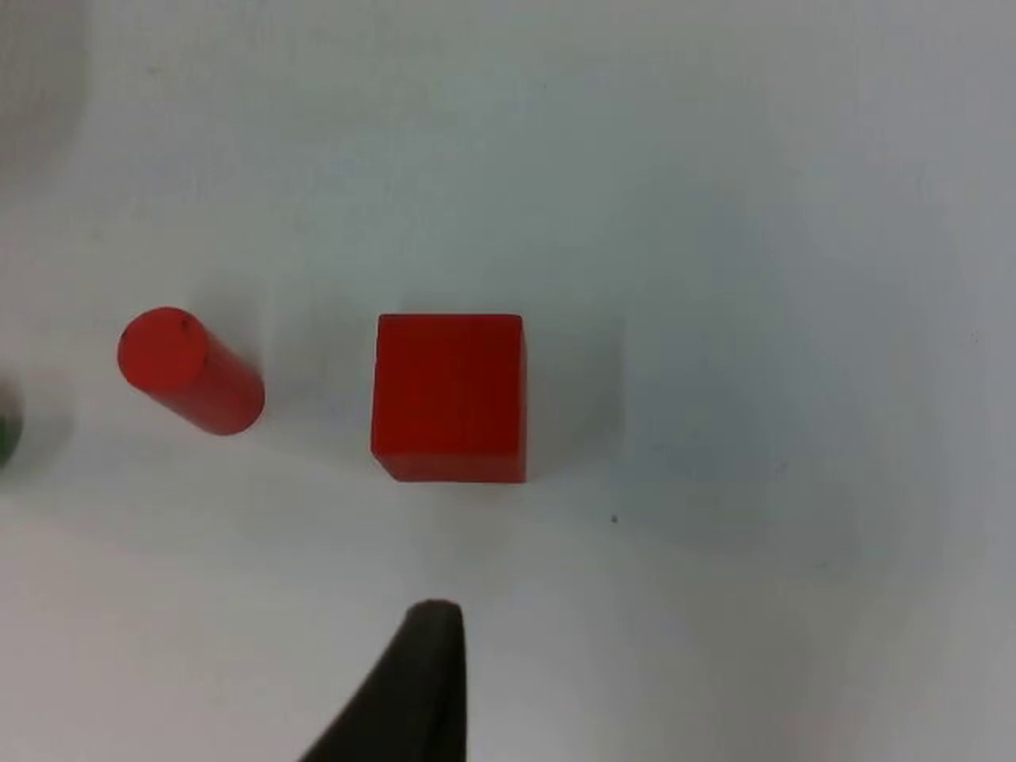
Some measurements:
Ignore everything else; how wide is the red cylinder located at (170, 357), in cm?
2.8 cm

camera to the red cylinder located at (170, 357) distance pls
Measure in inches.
12.0 in

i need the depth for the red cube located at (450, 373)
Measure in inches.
12.0 in

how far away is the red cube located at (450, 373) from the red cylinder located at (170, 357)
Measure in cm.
8.8 cm

